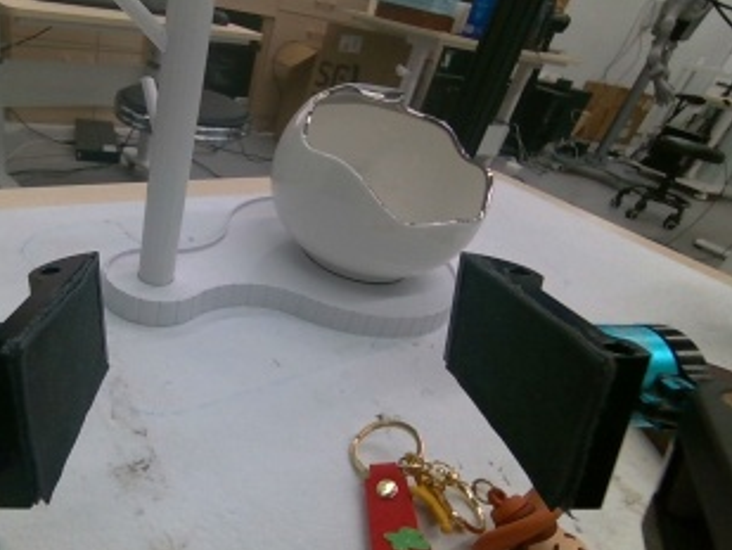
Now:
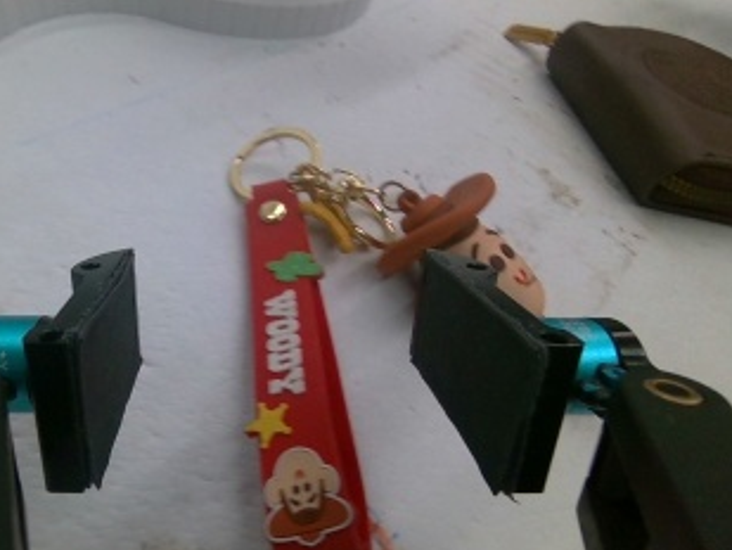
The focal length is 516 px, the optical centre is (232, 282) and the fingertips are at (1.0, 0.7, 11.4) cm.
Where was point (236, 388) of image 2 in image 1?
out of view
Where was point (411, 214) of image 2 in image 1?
[499, 509]
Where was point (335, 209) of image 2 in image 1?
[436, 493]
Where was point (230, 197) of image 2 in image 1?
[351, 470]
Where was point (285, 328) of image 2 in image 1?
out of view
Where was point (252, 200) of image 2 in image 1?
[369, 476]
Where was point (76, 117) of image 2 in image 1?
[237, 389]
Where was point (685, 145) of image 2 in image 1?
out of view
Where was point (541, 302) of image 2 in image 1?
out of view
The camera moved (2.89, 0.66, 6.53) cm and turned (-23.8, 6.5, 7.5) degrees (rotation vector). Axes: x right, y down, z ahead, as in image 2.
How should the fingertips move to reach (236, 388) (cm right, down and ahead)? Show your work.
Same point in image 1: out of view, so can't triangulate
Estimated depth ≈ 13.0 cm
Right of the camera = (x − centre x) × depth ÷ focal length = (236 − 232) × 13.0 ÷ 516 = 0.1 cm
Down from the camera = (y − centre y) × depth ÷ focal length = (388 − 282) × 13.0 ÷ 516 = 2.7 cm
From the fingertips = (right, down, depth) − fingertips = (0.1, 2.7, 13.0) − (1.0, 0.7, 11.4) = (-0.9, 2.0, 1.6) cm
Would closing now pinch that exact spot? no
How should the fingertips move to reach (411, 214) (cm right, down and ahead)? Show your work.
Same point in image 1: (499, 509)
Lens distortion: small, but the parallax is too slight for a reliable depth
Estimated depth ≈ 15.4 cm
Right of the camera = (x − centre x) × depth ÷ focal length = (411 − 232) × 15.4 ÷ 516 = 5.3 cm
Down from the camera = (y − centre y) × depth ÷ focal length = (214 − 282) × 15.4 ÷ 516 = -2.0 cm
From the fingertips = (right, down, depth) − fingertips = (5.3, -2.0, 15.4) − (1.0, 0.7, 11.4) = (4.3, -2.7, 4.0) cm
Would closing now pinch that exact spot? no
